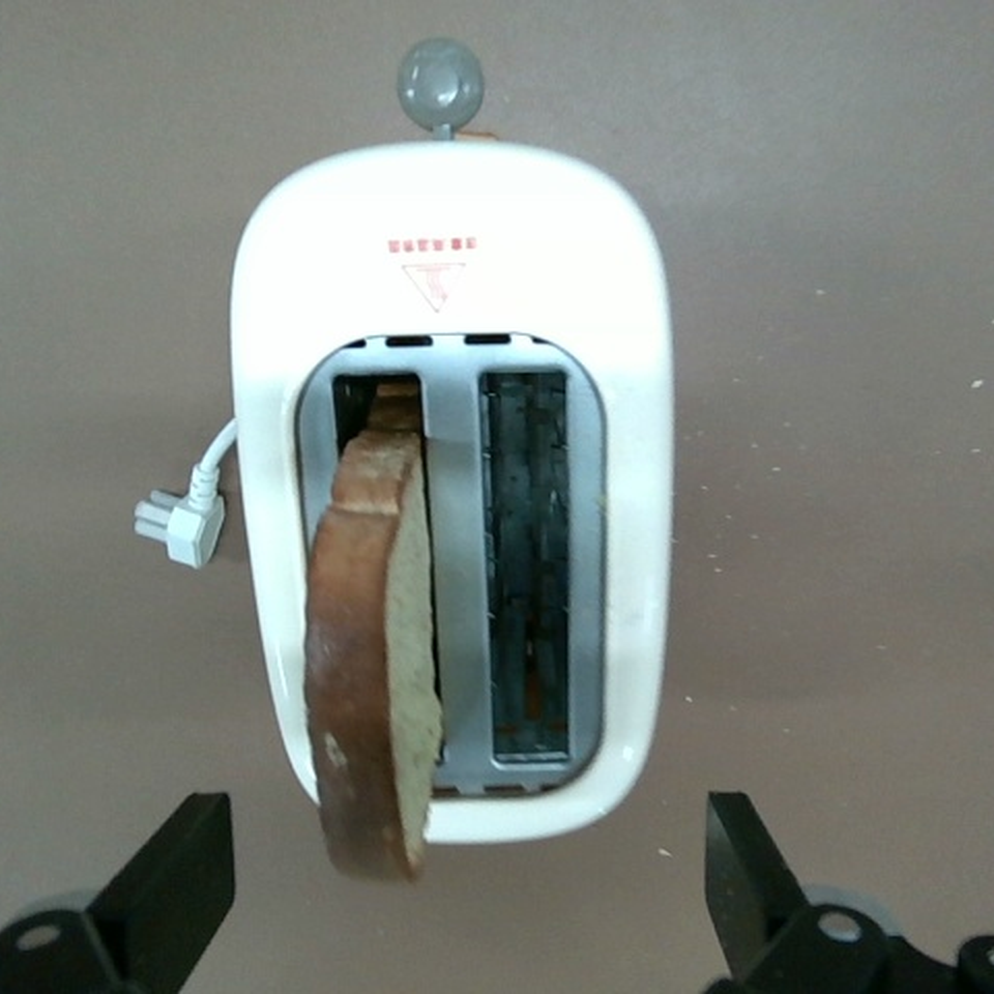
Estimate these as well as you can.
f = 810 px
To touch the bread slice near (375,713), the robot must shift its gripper 2.1 cm to the left, 1.8 cm up and 0.7 cm forward.
